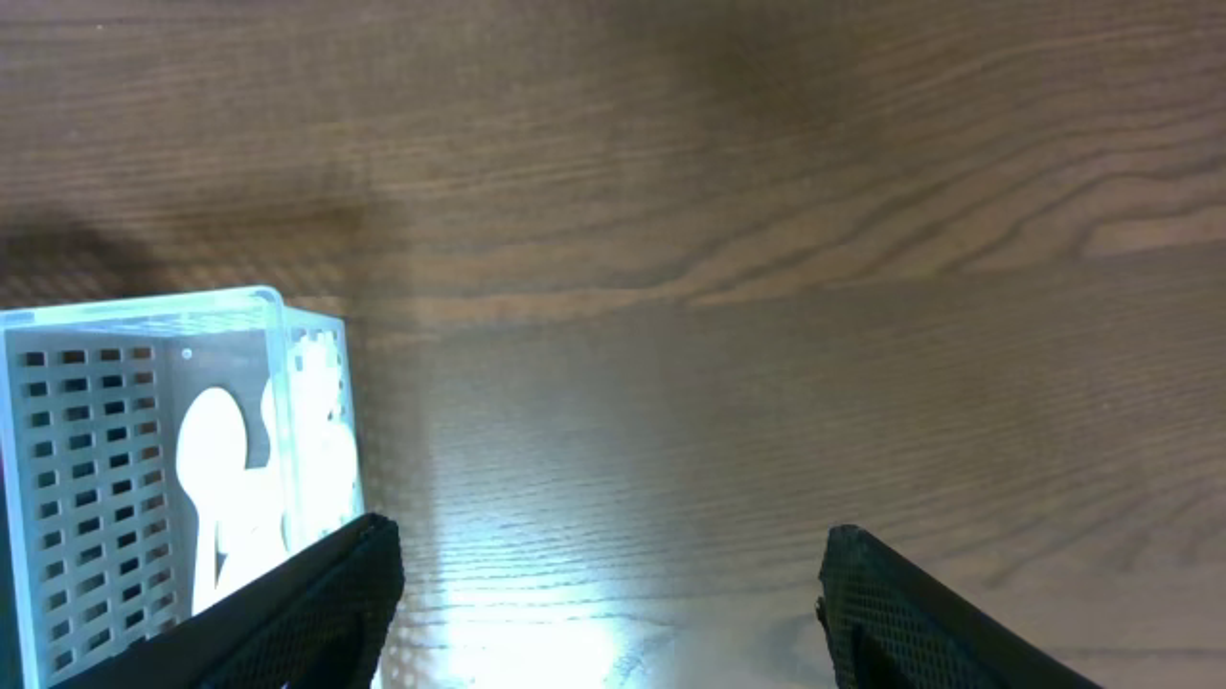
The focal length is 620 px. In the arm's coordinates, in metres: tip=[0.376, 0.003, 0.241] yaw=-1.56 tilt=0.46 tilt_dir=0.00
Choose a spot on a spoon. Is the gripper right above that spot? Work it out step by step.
Spoon: at (211, 456)
Spot straight below the gripper: (607, 416)
Error right in the image: about -0.219 m
Error up in the image: about -0.024 m
Image right, in the arm's axes = (cos(yaw), sin(yaw)) = (cos(-1.56), sin(-1.56)) = (0.011, -1.000)
Image up, in the arm's axes = (-sin(yaw), cos(yaw)) = (1.000, 0.011)
Move = error right * image right + error up * image up = -0.219 * (0.011, -1.000) + (-0.024) * (1.000, 0.011) = (-0.026, 0.219) m
Target = tip + move = (0.376, 0.003) + (-0.026, 0.219) = (0.350, 0.222) m
Distance to move = sqrt((-0.026)^2 + 0.219^2) = 0.221 m
Lined up (within 0.02 m)? 0.221 >= 0.02, so no
